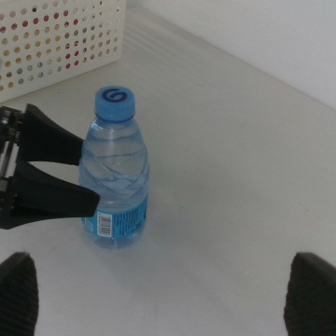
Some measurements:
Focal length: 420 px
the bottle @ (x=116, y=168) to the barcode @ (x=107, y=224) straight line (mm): 64
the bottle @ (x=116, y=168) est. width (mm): 59
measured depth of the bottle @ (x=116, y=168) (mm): 347
